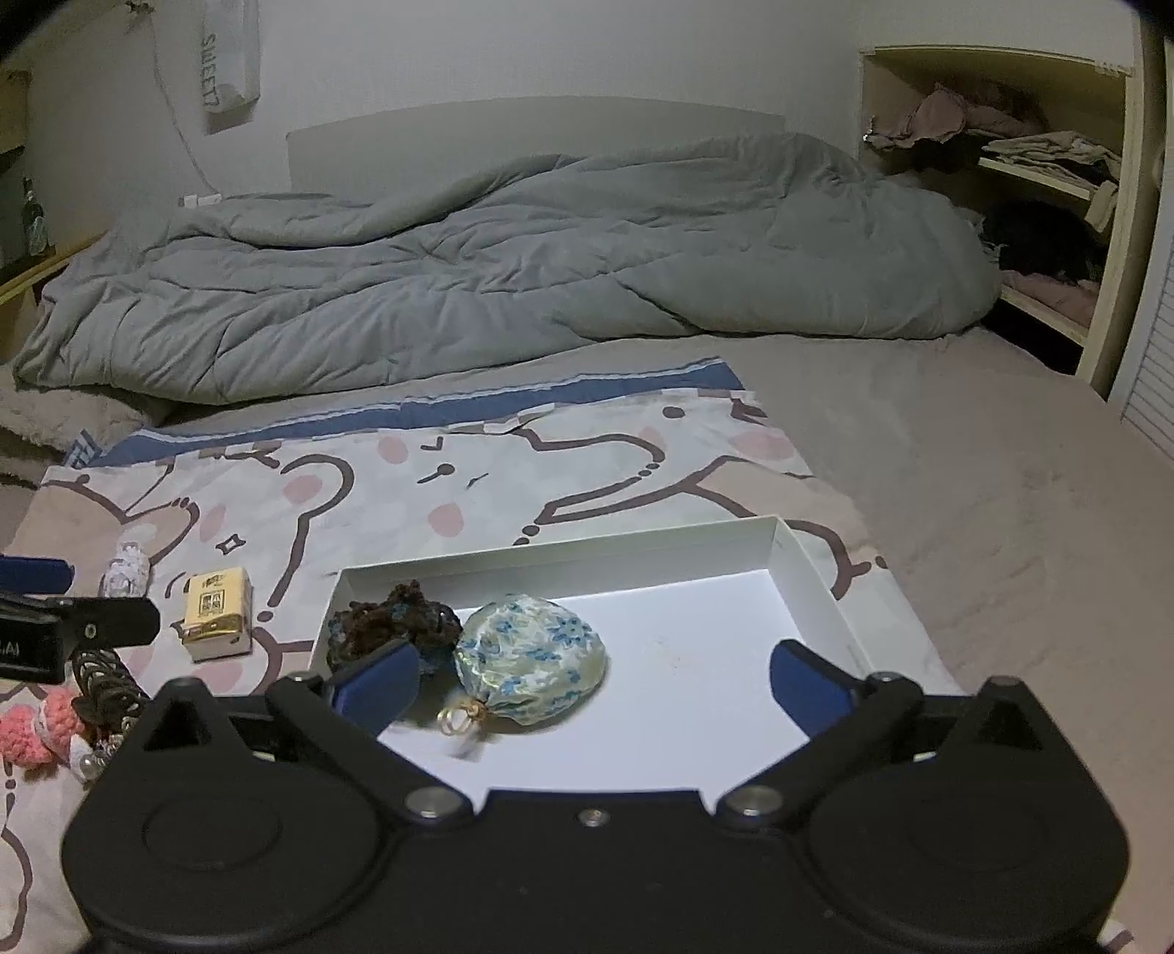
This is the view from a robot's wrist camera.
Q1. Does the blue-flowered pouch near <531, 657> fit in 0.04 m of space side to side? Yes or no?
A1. No

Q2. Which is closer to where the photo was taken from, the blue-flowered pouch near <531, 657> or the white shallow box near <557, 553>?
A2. blue-flowered pouch

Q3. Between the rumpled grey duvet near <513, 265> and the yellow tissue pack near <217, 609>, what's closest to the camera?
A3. yellow tissue pack

